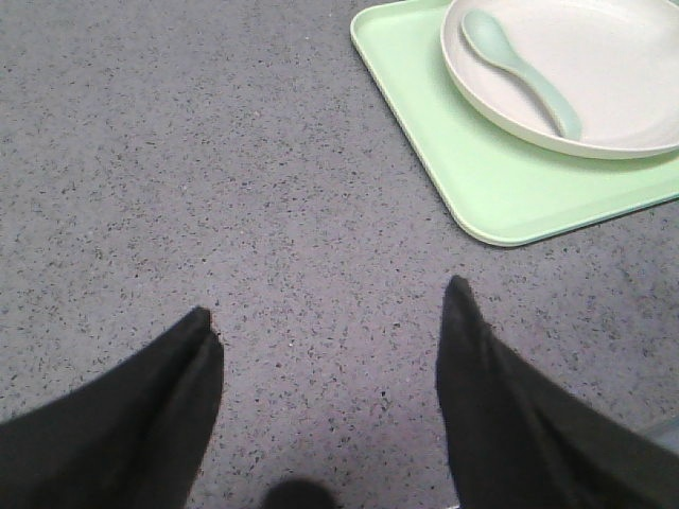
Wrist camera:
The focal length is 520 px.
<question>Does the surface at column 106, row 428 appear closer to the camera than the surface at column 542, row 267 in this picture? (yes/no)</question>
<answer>Yes.</answer>
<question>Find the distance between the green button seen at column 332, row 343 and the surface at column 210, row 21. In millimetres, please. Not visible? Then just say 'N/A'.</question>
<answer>N/A</answer>
